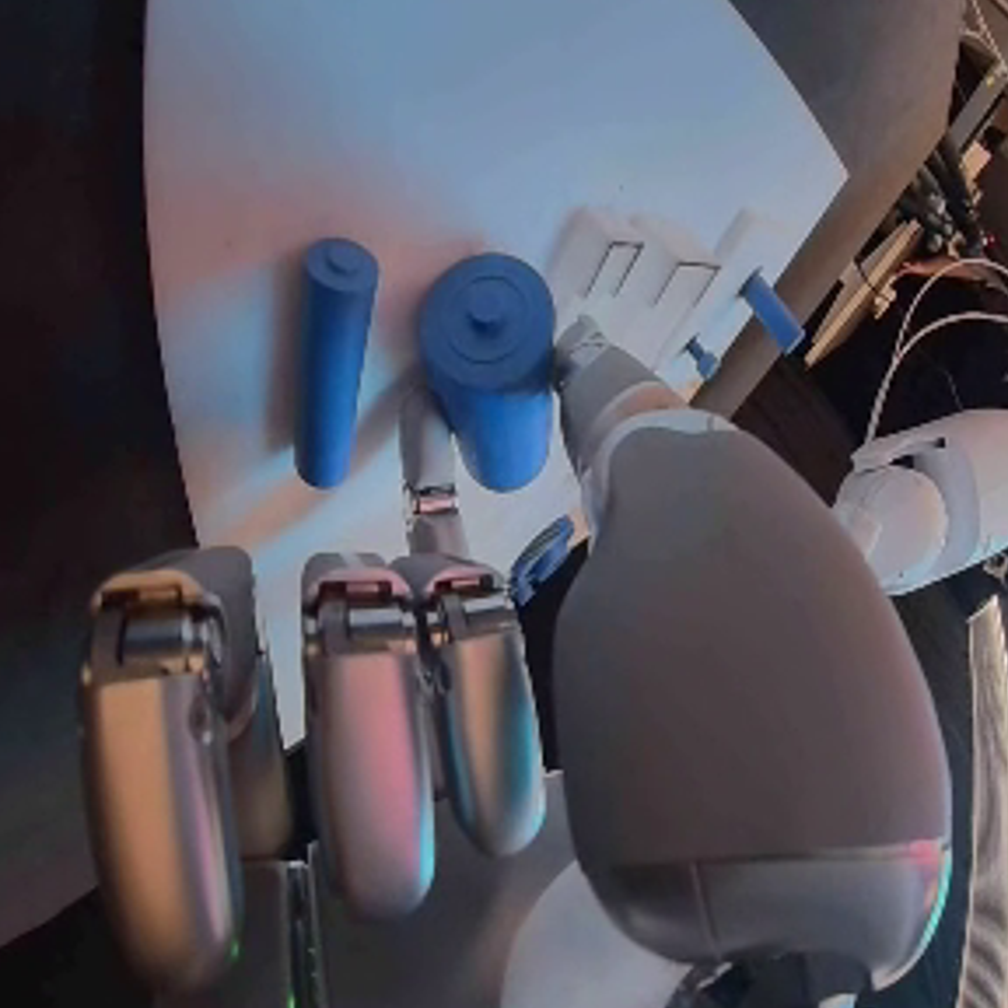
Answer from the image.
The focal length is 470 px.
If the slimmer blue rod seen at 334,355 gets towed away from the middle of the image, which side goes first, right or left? left
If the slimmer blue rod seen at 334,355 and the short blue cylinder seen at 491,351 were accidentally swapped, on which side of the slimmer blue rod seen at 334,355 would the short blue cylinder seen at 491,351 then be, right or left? left
